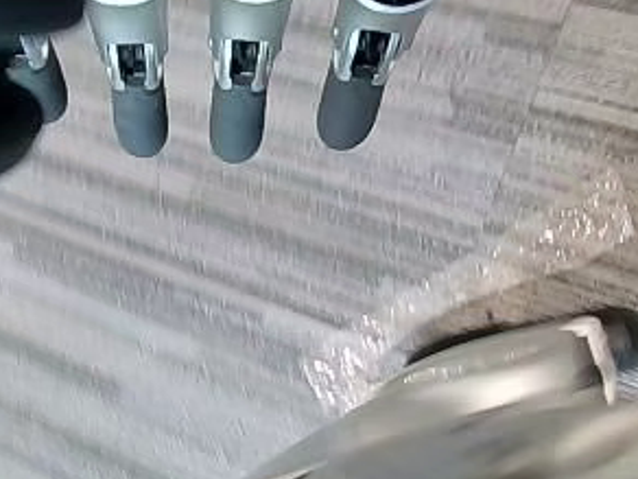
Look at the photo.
Report the depth value at the spot at (315,418).
Answer:
0.57 m
how far away is the spot at (427,348) from the camera in this shot
Answer:
0.56 m
What is the Euclidean distance between the spot at (243,47) and the spot at (162,410)?
Answer:
0.50 m
Is the spot at (558,71) less than 0.36 m from the camera? Write 1 for yes and 0 for no.
Answer:
0
Say the depth of the spot at (619,112).
Answer:
0.55 m
Where along the depth axis is the spot at (243,47), counting from the camera?
Answer:
0.15 m
